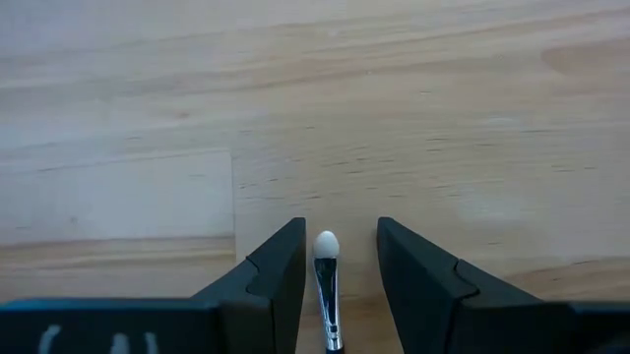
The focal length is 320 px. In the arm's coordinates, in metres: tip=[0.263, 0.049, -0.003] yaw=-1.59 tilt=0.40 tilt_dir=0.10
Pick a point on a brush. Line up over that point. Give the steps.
Brush: pixel (327, 244)
Where the gripper would land: (345, 232)
Gap right in the image ≈ -0.006 m
Gap up in the image ≈ -0.004 m
Image right, in the arm's axes = (cos(yaw), sin(yaw)) = (cos(-1.59), sin(-1.59)) = (-0.019, -1.000)
Image up, in the arm's axes = (-sin(yaw), cos(yaw)) = (1.000, -0.019)
Move = gap right × image right + gap up × image up = -0.006 × (-0.019, -1.000) + (-0.004) × (1.000, -0.019) = (-0.004, 0.006) m
New position = tip + move = (0.263, 0.049) + (-0.004, 0.006) = (0.259, 0.055) m
Distance to move = √((-0.004)² + 0.006²) = 0.007 m
Lined up to begin with (within 0.02 m)? 0.007 < 0.02, so yes
